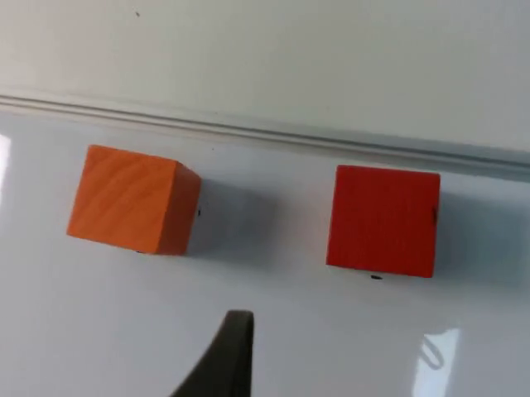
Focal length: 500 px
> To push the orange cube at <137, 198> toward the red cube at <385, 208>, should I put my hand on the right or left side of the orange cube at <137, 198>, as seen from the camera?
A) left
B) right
A) left
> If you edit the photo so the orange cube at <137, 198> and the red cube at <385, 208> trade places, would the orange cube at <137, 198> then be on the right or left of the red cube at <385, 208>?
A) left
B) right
B) right
